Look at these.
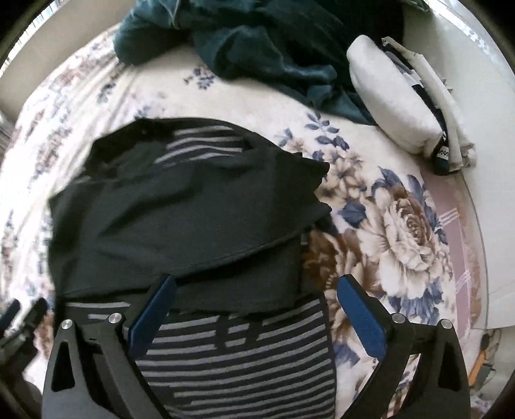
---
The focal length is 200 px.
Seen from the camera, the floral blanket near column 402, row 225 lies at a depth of 259 millimetres.
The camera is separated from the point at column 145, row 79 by 294 millimetres.
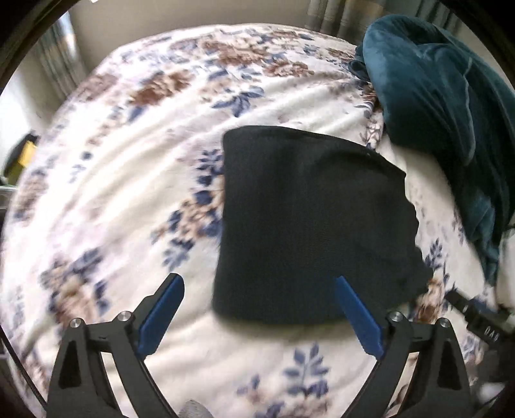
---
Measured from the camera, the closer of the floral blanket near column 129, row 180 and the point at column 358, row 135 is the floral blanket near column 129, row 180.
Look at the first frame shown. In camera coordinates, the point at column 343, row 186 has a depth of 265 millimetres.
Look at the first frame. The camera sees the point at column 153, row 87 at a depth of 287 millimetres.
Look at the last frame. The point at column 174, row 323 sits 181 millimetres from the camera.
